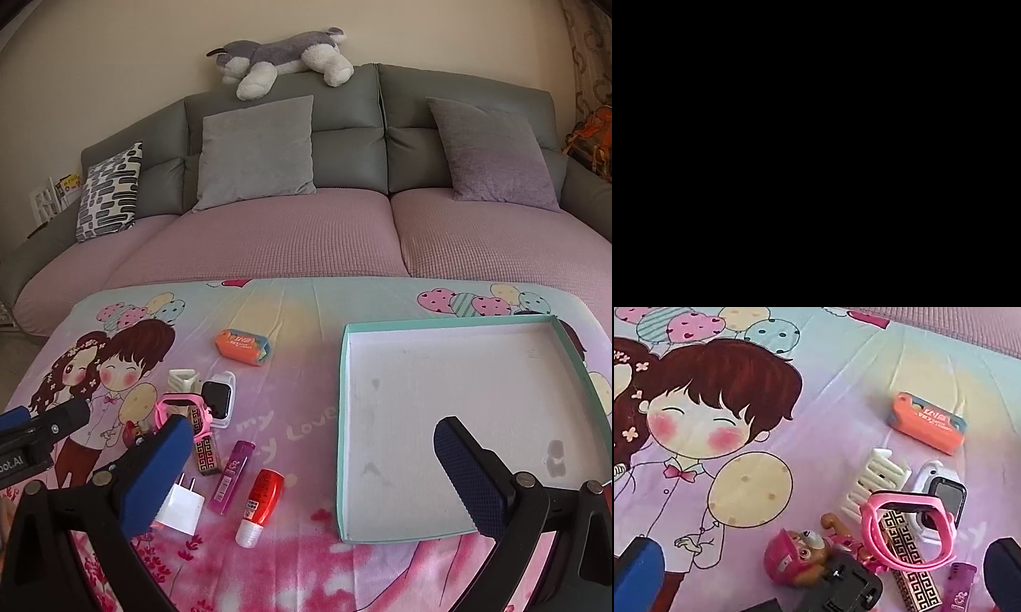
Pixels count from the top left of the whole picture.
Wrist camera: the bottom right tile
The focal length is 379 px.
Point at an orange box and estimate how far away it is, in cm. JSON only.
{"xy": [929, 422], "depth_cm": 31.3}
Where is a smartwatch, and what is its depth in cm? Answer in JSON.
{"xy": [943, 491], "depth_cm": 24.7}
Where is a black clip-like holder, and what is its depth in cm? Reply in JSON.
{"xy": [827, 610], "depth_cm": 18.9}
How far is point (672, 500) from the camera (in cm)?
26.1
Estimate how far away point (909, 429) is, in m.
0.318
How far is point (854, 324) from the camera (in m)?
0.421
